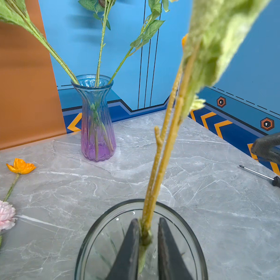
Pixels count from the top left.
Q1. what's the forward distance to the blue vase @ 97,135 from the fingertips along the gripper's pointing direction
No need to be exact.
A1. Estimated 34 centimetres.

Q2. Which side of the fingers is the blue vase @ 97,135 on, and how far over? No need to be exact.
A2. Roughly 14 centimetres left for the blue vase @ 97,135.

